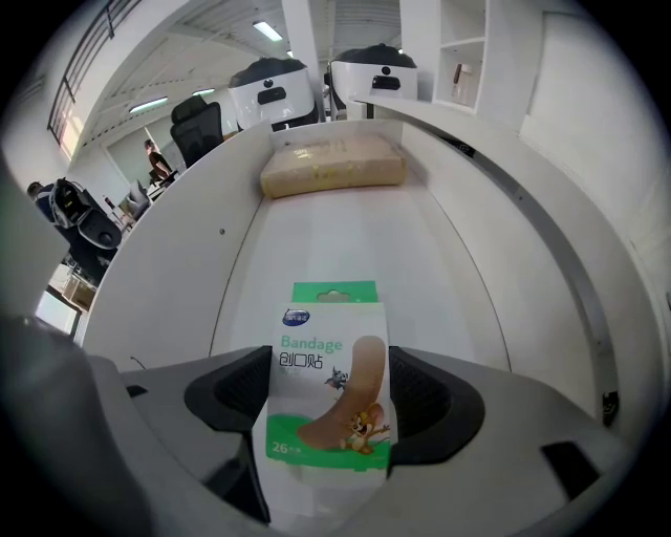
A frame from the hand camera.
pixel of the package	(x=332, y=168)
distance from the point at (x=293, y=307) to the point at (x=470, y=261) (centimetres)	18.5
